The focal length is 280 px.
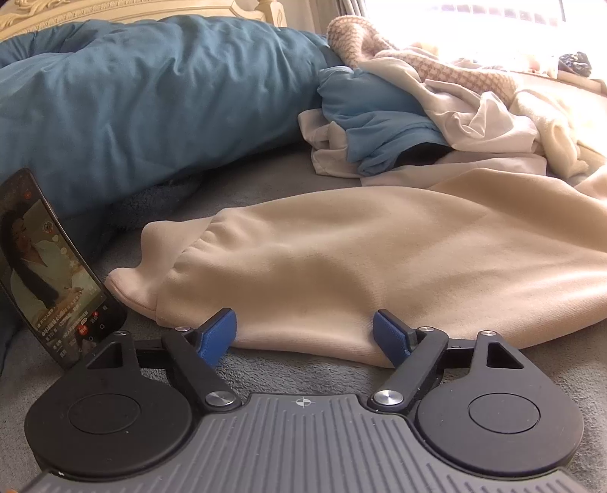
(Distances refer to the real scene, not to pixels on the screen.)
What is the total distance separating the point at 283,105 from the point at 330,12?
129.5 centimetres

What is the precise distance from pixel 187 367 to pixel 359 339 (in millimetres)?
90

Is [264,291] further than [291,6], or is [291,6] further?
[291,6]

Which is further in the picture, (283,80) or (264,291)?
(283,80)

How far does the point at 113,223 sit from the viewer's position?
0.285 meters

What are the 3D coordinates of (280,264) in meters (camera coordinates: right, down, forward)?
(-0.016, 0.008, 0.175)

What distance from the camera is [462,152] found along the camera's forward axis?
0.238 meters

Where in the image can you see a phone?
(57, 273)

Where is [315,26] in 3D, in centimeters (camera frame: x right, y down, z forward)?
(5.1, -119.3, 116.2)

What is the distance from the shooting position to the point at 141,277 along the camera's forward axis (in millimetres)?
192

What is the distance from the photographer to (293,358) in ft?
0.473

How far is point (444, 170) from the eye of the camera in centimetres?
23.3

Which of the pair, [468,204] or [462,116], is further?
[462,116]

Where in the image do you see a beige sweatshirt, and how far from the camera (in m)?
(360,265), 0.172 m

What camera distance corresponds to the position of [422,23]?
5.049 ft

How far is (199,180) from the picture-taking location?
332 millimetres

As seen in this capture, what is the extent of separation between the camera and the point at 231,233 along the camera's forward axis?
20.5 centimetres

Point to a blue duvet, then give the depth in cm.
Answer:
[151,113], 22.9 cm

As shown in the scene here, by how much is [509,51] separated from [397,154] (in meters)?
2.229

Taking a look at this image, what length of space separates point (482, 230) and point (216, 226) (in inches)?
7.80
